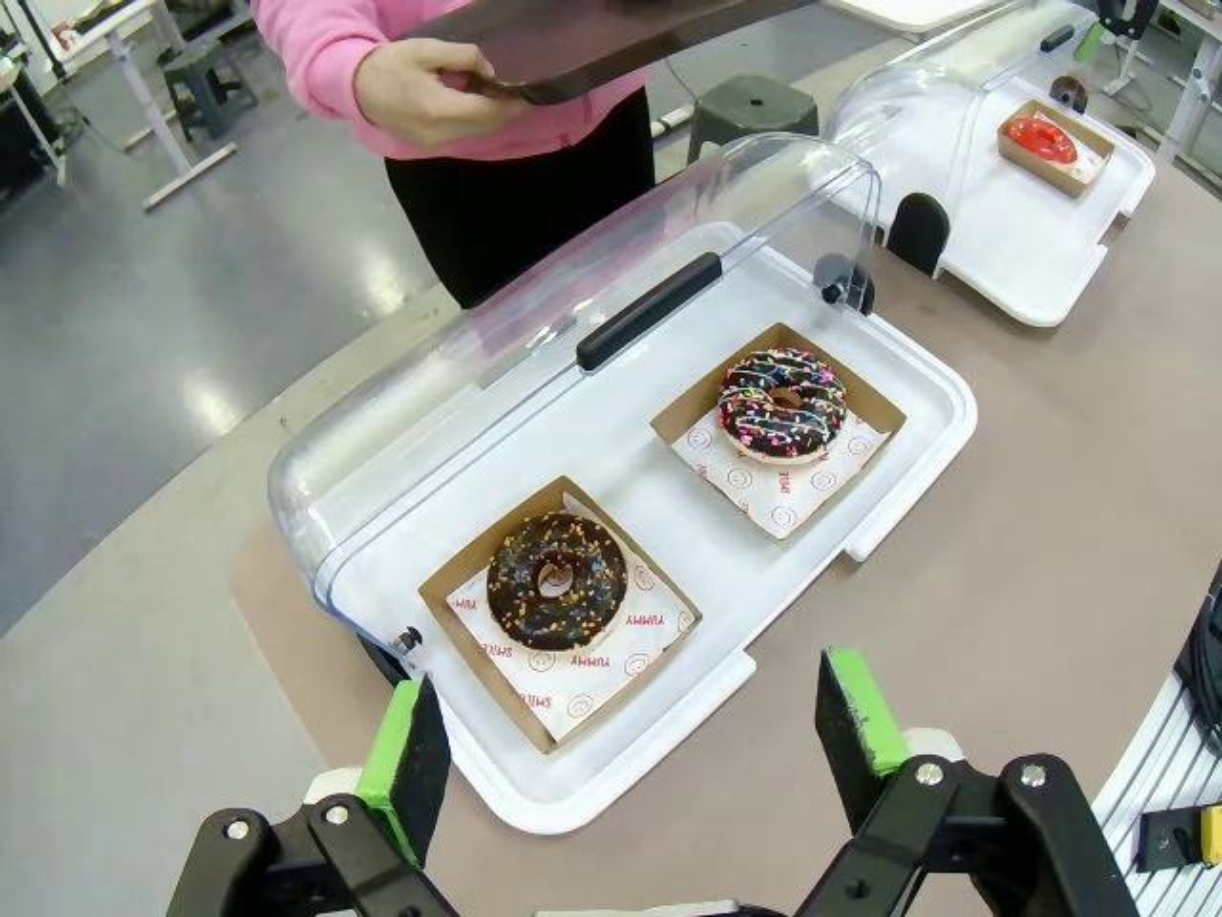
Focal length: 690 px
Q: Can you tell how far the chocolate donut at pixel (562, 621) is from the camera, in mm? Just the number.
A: 426
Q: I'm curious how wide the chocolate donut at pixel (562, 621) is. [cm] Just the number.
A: 8.7
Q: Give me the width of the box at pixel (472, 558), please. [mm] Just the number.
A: 136
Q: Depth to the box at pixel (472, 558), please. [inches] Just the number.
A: 18.2
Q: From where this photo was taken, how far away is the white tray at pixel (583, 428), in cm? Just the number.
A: 52.8
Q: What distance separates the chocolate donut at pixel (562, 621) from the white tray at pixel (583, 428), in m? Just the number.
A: 0.163
